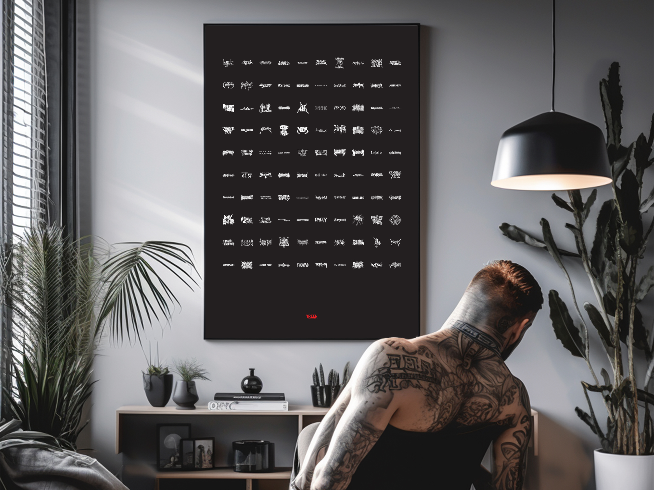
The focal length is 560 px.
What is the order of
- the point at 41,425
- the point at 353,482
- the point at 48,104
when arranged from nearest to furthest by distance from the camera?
the point at 353,482
the point at 41,425
the point at 48,104

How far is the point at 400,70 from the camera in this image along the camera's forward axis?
3.47 m

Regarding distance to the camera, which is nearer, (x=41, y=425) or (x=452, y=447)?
(x=452, y=447)

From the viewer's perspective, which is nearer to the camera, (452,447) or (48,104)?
(452,447)

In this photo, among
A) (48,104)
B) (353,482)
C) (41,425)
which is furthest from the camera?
(48,104)

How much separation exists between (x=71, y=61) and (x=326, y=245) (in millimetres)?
1926

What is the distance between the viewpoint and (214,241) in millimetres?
3438

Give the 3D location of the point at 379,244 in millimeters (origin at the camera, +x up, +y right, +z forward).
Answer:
(5, 321, 3438)

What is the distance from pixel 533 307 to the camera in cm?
153

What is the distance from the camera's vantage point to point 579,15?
3523mm

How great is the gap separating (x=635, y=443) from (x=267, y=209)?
2.43 m

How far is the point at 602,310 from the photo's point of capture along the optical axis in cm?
321

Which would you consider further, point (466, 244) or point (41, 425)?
point (466, 244)

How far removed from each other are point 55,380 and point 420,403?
200cm

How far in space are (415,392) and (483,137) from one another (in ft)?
7.99

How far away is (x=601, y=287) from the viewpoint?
327 cm

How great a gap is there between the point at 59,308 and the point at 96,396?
928 millimetres

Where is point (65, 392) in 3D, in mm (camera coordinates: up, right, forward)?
(-723, -1282, 2756)

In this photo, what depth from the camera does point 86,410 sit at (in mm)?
3426

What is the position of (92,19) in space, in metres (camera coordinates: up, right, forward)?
(1.41, -1.47, 3.52)

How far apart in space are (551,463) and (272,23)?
125 inches

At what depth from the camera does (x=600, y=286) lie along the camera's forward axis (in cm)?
328

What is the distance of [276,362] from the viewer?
3.43 m
